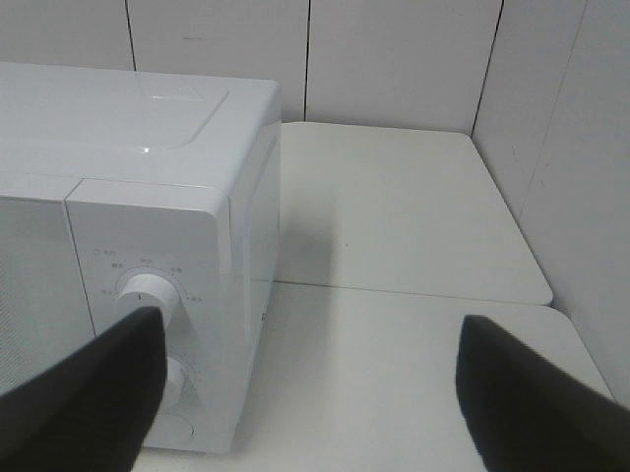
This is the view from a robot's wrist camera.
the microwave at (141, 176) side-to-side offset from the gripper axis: left by 4.3in
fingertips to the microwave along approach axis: 8.3in
